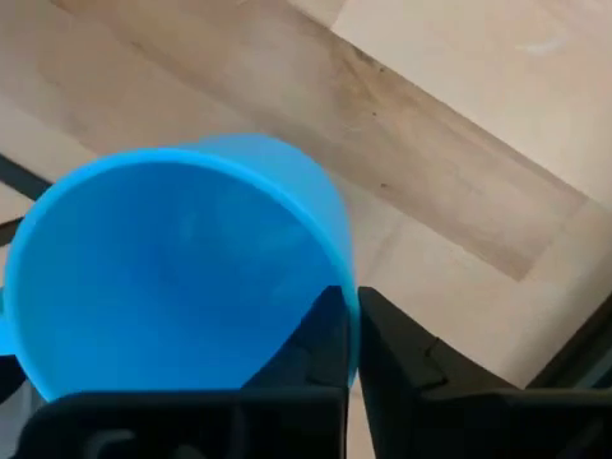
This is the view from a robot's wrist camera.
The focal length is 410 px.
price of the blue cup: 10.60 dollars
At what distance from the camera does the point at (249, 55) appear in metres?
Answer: 0.163 meters
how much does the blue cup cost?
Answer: the blue cup costs 10.60 dollars.
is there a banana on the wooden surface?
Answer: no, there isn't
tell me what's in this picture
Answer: a close-up from a gripper camera shows a bright blue plastic-looking cup between black gripper fingers, above a light wooden surface.
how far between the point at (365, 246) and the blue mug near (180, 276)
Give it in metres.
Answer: 0.078 meters
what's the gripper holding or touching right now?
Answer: it looks like it's gripping the rim of a blue cup.
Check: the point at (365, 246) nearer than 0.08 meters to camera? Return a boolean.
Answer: false
